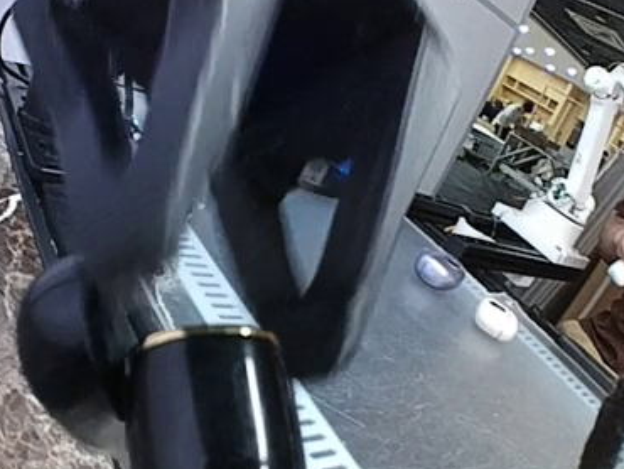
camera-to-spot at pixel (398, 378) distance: 38.5 centimeters
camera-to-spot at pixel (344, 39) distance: 13.1 centimeters
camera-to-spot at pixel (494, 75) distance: 141.9 centimeters
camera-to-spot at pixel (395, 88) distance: 11.8 centimeters
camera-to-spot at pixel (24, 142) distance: 41.9 centimeters
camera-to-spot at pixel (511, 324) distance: 53.0 centimeters
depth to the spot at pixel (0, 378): 22.1 centimeters
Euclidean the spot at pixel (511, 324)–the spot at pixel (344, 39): 45.7 centimeters
